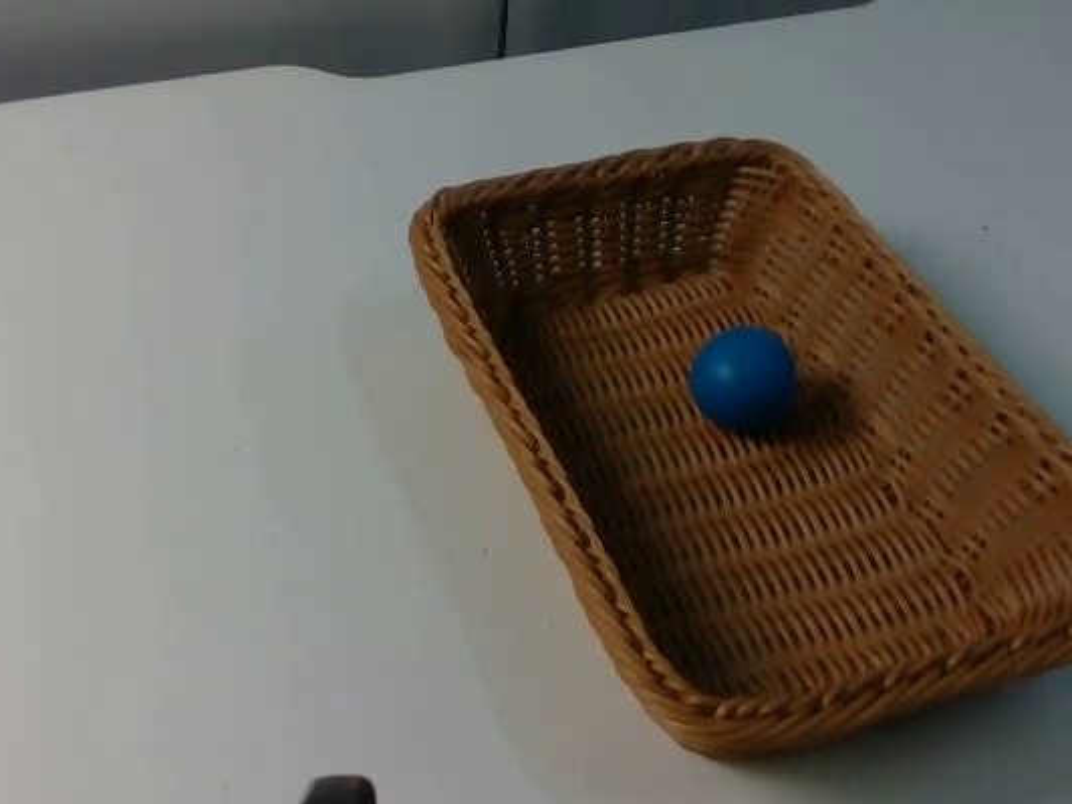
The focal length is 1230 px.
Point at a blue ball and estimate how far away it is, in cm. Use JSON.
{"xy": [742, 371], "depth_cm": 51.3}
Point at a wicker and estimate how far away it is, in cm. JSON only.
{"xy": [845, 573], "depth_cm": 48.9}
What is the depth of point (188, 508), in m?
0.518
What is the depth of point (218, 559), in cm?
50.1
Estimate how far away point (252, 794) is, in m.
0.432
